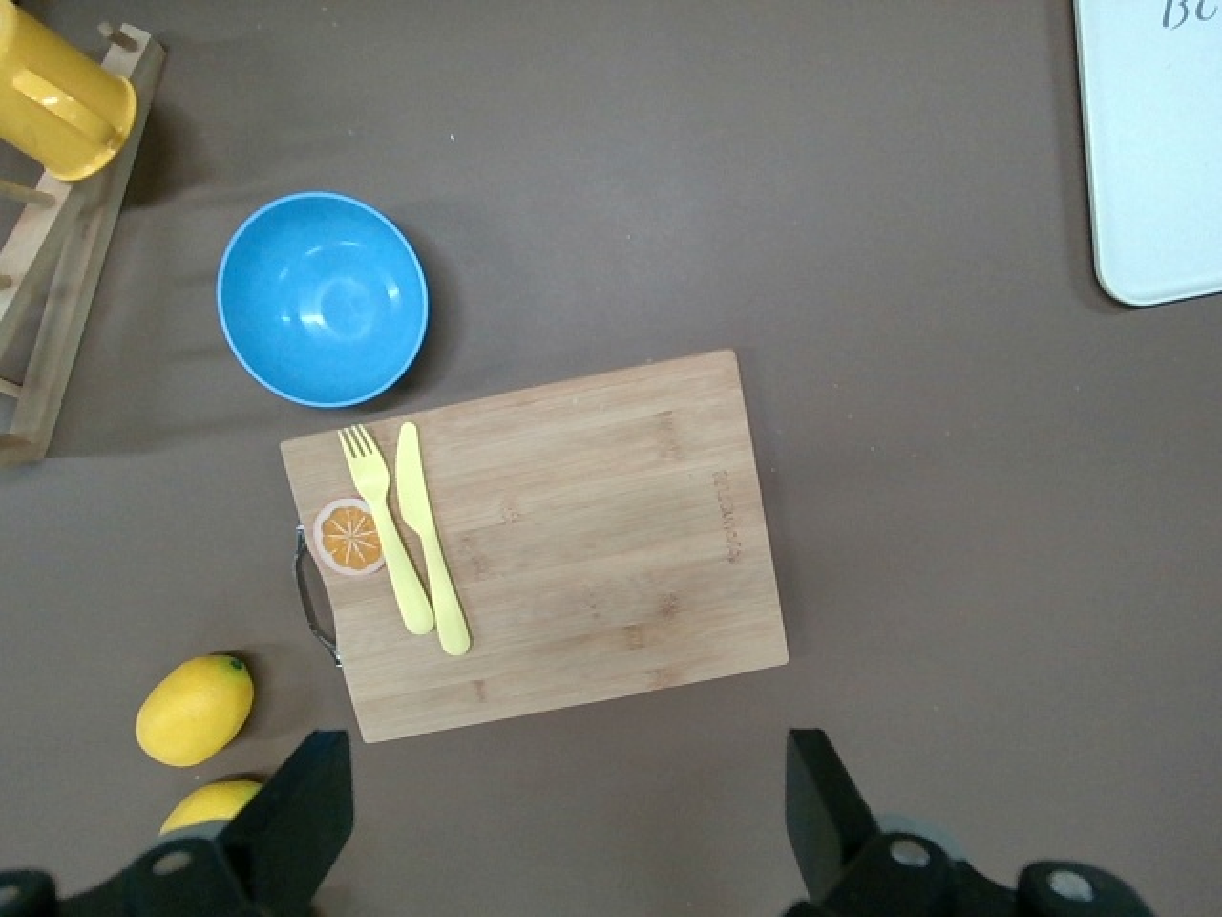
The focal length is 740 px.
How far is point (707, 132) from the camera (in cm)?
50.4
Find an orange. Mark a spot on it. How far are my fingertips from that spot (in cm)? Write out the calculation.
Where the fingertips would meet: pixel (570, 746), depth ≈ 16.4 cm
Orange: pixel (346, 539), depth ≈ 53.1 cm
Ahead = object depth − fingertip depth = 53.1 − 16.4 = 36.7 cm
Right of the fingertips ≈ -18.4 cm
Down from the fingertips ≈ -1.0 cm
Total distance = √(ahead² + right² + down²) = √(36.7² + (-18.4)² + (-1.0)²) = 41.1 cm
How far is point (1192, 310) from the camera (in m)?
0.525
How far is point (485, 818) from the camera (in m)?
0.581
